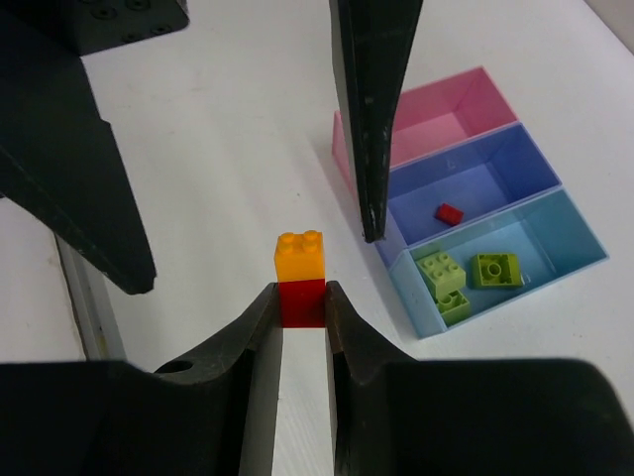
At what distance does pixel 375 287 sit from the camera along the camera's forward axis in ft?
1.28

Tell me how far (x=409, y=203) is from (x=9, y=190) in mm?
370

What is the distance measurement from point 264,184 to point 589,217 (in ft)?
1.17

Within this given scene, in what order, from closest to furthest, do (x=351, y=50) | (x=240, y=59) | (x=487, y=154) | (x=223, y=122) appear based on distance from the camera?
1. (x=351, y=50)
2. (x=487, y=154)
3. (x=223, y=122)
4. (x=240, y=59)

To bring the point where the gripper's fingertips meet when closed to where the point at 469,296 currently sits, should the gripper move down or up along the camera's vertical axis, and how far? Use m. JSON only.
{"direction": "down", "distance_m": 0.035}

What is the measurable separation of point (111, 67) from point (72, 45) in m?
0.42

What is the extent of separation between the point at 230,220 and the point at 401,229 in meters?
0.18

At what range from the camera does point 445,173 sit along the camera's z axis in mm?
415

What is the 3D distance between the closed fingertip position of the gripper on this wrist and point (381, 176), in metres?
0.06

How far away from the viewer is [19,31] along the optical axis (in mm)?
95

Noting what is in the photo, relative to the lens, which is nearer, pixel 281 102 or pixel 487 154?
pixel 487 154

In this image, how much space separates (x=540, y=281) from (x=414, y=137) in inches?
7.96

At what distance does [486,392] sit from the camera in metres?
0.03

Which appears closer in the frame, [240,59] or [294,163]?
[294,163]

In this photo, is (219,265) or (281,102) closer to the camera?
(219,265)

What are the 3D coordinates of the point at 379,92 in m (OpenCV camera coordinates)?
(0.014, -0.034, 0.089)

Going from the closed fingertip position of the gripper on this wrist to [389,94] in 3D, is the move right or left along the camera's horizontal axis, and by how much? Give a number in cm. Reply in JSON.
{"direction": "right", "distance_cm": 2.1}

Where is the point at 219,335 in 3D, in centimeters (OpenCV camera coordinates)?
(-2.4, 2.2, 9.3)

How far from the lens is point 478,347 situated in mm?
373

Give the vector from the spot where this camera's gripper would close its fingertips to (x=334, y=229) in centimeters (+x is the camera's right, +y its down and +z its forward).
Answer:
(2.1, -3.1, 26.0)

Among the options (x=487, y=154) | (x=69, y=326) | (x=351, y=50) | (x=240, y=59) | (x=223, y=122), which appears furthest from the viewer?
(x=240, y=59)

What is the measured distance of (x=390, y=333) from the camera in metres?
0.38

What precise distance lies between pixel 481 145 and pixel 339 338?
35.2 centimetres

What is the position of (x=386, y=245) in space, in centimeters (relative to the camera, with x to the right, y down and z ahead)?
(6.4, 0.4, 36.8)

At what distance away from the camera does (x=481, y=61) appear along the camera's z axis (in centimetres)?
48.9

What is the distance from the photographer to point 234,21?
50.0cm

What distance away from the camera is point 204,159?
432mm
